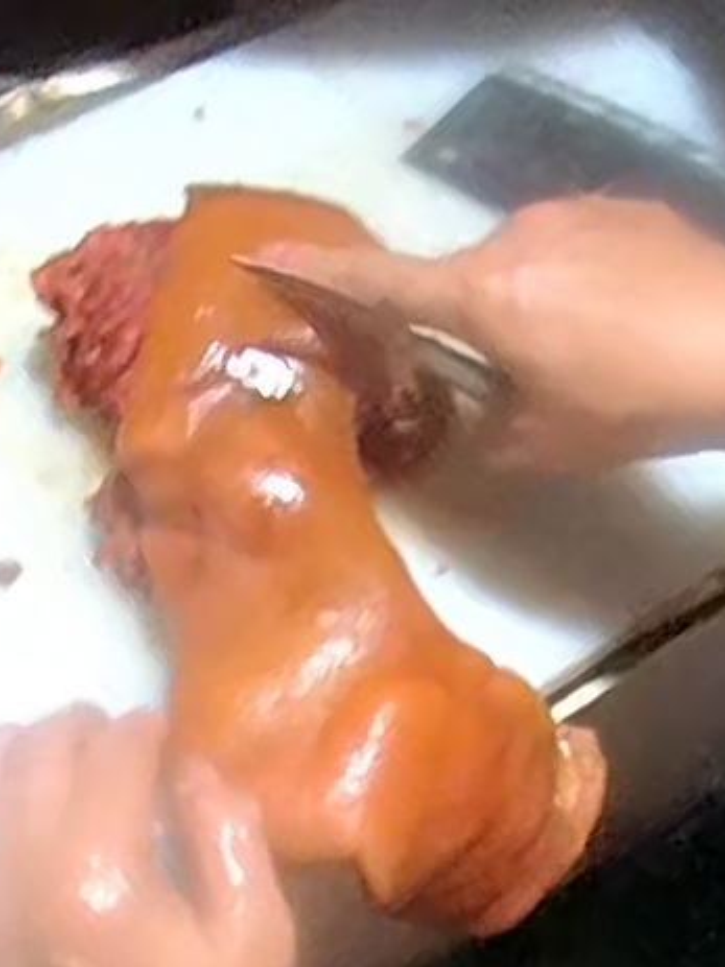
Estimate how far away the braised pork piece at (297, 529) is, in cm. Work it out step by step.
Edges: (151, 222), (477, 937)
True size ~ 26.0 cm
Size in pixels = sqrt((477 - 151)**2 + (937 - 222)**2) = 786 px
Focal length ~ 1370 px
Distance = focal length * true size / size in pixels = 1370 * 26.0 / 786 = 45.3 cm
